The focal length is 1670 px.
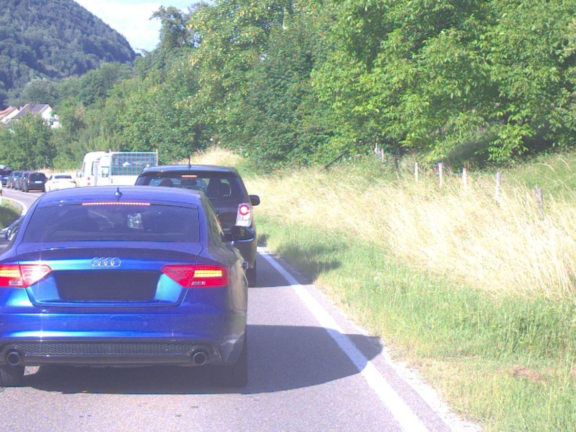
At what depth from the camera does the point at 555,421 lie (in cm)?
948

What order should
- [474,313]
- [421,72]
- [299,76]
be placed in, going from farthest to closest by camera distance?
[299,76]
[421,72]
[474,313]

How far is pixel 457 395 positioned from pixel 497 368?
1.44 metres

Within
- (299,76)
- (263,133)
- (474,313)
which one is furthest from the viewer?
(263,133)

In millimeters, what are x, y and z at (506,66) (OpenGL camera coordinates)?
(5466, 3709, -42065)

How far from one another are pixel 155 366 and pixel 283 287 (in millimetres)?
11679

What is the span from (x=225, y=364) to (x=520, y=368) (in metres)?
2.71

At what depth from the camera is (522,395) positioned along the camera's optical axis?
1084cm

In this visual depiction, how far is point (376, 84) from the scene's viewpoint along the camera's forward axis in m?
44.7

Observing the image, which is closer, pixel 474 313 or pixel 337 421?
pixel 337 421

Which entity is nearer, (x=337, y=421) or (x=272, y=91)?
(x=337, y=421)

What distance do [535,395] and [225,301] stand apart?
2034mm

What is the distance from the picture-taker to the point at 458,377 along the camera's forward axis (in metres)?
12.0

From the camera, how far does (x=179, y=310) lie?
10482 mm

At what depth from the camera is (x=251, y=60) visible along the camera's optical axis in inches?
2965

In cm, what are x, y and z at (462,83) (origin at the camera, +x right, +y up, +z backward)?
(439, 331, -4222)

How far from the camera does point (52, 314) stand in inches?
409

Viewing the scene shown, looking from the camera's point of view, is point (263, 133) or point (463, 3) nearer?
point (463, 3)

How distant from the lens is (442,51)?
4078 centimetres

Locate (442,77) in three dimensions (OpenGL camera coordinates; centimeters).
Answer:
(384, 340, -4164)

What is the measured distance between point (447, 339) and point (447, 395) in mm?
2517

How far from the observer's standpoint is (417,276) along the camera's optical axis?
21.3 metres

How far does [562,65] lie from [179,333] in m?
31.8
